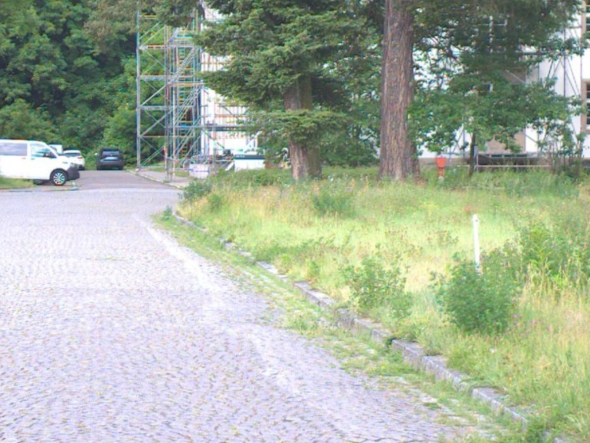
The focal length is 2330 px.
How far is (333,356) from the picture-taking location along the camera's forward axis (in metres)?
17.9

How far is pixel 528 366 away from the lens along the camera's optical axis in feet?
48.9

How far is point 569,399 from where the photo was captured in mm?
13209

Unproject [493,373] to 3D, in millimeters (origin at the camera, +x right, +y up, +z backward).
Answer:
(1288, -981, -15272)

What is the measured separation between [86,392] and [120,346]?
11.0 feet

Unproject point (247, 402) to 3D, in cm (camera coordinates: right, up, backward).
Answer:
(-29, -109, -1422)

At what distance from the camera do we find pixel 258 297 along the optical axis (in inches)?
980

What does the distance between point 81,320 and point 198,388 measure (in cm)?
579

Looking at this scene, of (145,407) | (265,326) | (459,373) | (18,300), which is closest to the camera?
(145,407)

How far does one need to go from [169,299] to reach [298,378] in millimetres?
8266

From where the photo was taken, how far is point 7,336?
740 inches

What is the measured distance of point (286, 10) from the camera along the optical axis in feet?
196

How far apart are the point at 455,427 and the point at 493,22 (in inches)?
1784

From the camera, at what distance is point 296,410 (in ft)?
45.4

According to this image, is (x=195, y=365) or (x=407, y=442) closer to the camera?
(x=407, y=442)

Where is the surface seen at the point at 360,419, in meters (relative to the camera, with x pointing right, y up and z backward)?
(0.38, -1.13, -13.44)

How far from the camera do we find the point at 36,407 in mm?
13673

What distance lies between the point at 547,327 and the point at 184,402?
333 cm

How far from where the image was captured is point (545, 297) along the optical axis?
1860cm

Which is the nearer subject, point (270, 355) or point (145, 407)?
point (145, 407)

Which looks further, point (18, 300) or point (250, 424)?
point (18, 300)

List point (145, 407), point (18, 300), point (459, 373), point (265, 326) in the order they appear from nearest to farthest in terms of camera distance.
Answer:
point (145, 407)
point (459, 373)
point (265, 326)
point (18, 300)

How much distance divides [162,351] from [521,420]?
4850 millimetres
